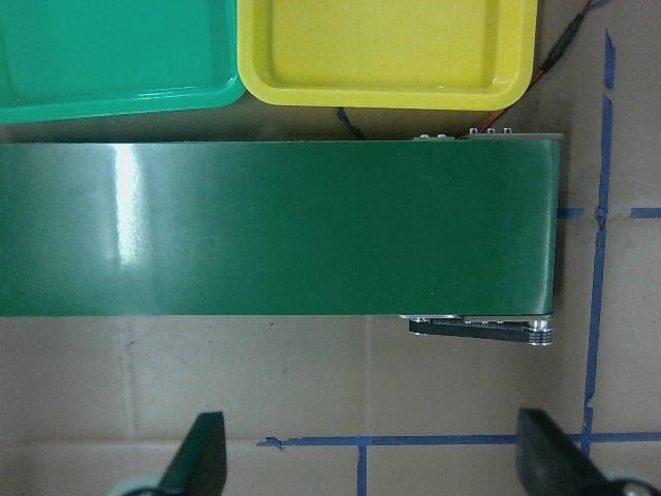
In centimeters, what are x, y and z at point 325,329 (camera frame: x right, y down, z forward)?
(-1.1, 8.7, 49.3)

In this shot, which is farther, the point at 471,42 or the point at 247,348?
the point at 247,348

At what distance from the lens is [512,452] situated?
1.681 ft

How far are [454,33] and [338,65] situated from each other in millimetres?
114

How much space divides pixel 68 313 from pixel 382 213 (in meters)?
0.285

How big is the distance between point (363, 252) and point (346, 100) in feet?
0.456

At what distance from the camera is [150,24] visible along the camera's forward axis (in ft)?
1.459

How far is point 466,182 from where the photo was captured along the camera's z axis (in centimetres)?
39.7

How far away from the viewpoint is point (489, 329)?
42.8cm

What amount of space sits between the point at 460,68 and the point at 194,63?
0.252 meters

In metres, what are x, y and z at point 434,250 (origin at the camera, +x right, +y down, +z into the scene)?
(0.083, 0.005, 0.406)

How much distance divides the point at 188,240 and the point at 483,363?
1.052 ft

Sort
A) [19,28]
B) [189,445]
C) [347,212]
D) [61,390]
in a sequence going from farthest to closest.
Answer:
[61,390] → [19,28] → [347,212] → [189,445]

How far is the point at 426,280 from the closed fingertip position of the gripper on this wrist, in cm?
26.0

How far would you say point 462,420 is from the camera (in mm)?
507

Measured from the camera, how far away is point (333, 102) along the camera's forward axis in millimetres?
430

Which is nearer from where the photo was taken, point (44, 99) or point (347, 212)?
point (347, 212)

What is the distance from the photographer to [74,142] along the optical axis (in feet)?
1.520

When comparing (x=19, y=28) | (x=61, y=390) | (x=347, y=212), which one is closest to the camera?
(x=347, y=212)

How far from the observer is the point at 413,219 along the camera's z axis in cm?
40.2

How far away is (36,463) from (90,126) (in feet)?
1.205

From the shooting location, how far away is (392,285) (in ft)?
1.347

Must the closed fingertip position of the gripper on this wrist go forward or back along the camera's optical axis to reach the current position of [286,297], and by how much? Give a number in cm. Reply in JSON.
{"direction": "forward", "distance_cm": 25.3}

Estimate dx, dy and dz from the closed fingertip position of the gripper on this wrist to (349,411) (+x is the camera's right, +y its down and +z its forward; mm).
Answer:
(3, 117, 347)

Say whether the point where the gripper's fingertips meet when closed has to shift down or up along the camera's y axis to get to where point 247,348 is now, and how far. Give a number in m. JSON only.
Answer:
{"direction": "down", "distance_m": 0.048}

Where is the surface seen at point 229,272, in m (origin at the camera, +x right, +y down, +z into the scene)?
(-0.092, 0.024, 0.410)

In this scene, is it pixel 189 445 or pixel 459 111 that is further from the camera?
pixel 459 111
